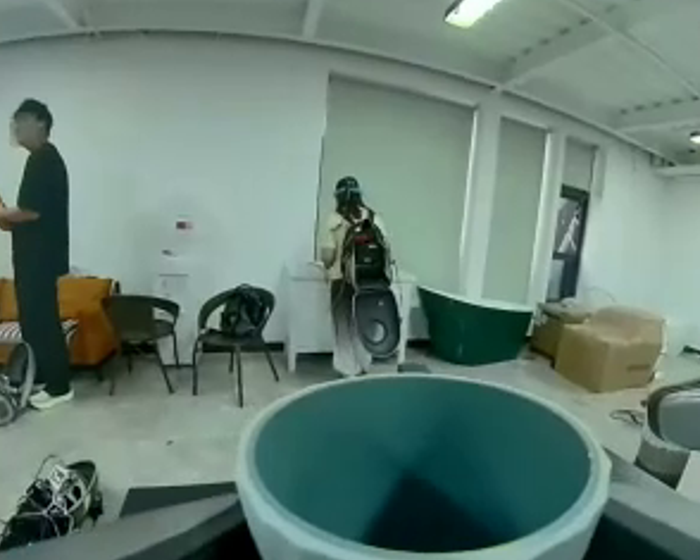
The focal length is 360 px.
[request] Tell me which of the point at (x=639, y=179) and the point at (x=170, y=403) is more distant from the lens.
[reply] point at (x=639, y=179)
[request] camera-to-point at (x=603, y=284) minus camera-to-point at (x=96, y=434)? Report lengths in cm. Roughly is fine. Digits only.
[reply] 219
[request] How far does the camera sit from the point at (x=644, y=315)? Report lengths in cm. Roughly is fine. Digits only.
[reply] 244
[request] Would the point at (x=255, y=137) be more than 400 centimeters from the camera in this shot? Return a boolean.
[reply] False
